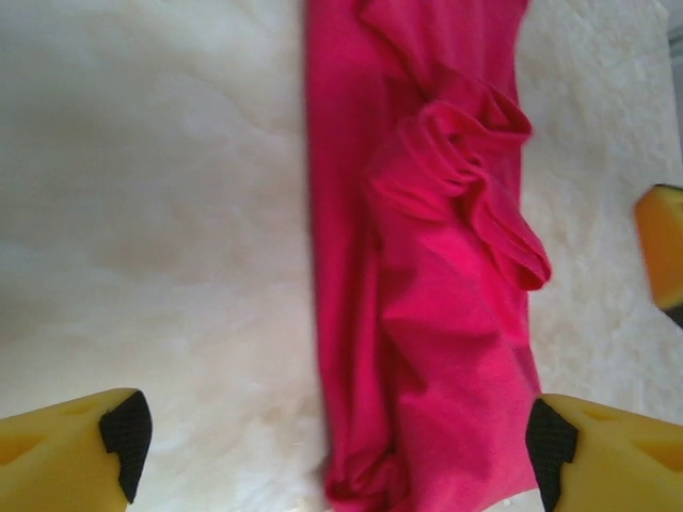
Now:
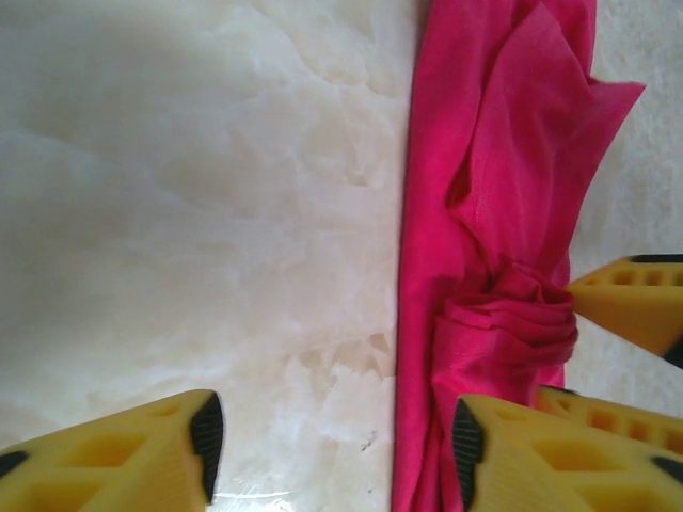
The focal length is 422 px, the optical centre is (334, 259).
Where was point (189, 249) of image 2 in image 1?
[130, 324]
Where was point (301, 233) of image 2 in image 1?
[252, 290]
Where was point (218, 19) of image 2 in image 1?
[145, 90]
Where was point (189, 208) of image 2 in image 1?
[127, 283]
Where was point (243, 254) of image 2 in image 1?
[190, 321]
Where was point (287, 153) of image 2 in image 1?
[230, 211]
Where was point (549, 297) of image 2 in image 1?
moved
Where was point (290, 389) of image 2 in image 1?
[252, 451]
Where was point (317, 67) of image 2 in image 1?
[257, 121]
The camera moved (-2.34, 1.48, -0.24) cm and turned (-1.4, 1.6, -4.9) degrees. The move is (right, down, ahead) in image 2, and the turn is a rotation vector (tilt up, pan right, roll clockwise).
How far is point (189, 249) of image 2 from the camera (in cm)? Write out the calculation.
In image 1: (130, 324)
Lens distortion: small
Without the rotation = (130, 324) rotated by (1.4, -1.6, 4.9) degrees = (111, 296)
Shift in x = 111 − 189 = -78 px
Pixels from centre = 111 − 334 = -223 px
Depth = (focal length × move right − pixels from centre × move ahead) / shift = (422 × (-2.34) − (-223) × (-0.24)) / (-78) = (-987.48 − 53.52) / (-78) = -1041 / (-78) = 13.3 cm
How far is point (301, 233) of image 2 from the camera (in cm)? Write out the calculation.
In image 1: (252, 290)
Lens distortion: small
Without the rotation = (252, 290) rotated by (1.4, -1.6, 4.9) degrees = (238, 272)
Shift in x = 238 − 301 = -63 px
Pixels from centre = 238 − 334 = -96 px
Depth = (focal length × move right − pixels from centre × move ahead) / shift = (422 × (-2.34) − (-96) × (-0.24)) / (-63) = (-987.48 − 23.04) / (-63) = -1010.52 / (-63) = 16.0 cm
